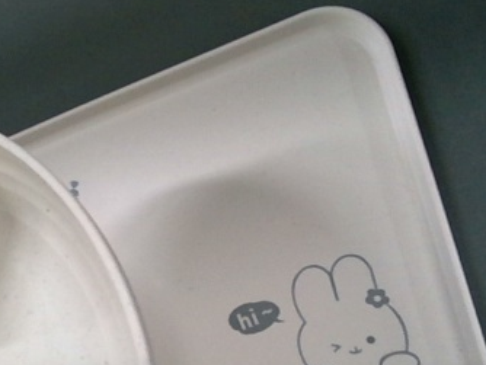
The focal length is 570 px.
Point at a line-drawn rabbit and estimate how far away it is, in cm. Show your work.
Location: (351, 333)
Edge pixels: (300, 329), (396, 311)
Span in pixels = √((396 − 300)² + (329 − 311)²) = 98 px
True span ≈ 4.7 cm
Depth = focal length × true span ÷ span in pixels = 570 × 4.7 ÷ 98 = 27.3 cm
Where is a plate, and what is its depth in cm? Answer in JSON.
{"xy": [255, 181], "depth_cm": 29.9}
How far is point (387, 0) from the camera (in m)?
0.28
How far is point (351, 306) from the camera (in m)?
0.28
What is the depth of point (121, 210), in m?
0.33
